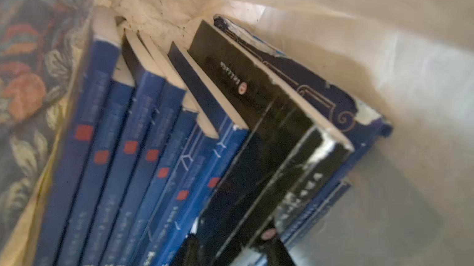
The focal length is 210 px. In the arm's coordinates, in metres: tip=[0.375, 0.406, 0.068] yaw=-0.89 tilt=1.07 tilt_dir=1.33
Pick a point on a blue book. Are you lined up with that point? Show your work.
Blue book: at (103, 53)
Spot straight below the gripper: (233, 243)
Gap right in the image ≈ 0.000 m
Gap up in the image ≈ 0.065 m
Image right, in the arm's axes = (cos(yaw), sin(yaw)) = (cos(-0.89), sin(-0.89)) = (0.629, -0.777)
Image up, in the arm's axes = (-sin(yaw), cos(yaw)) = (0.777, 0.629)
Move = gap right * image right + gap up * image up = 0.000 * (0.629, -0.777) + 0.065 * (0.777, 0.629) = (0.051, 0.041) m
Target = tip + move = (0.375, 0.406) + (0.051, 0.041) = (0.426, 0.447) m
Distance to move = sqrt(0.051^2 + 0.041^2) = 0.065 m
Lined up (within 0.02 m)? 0.065 >= 0.02, so no
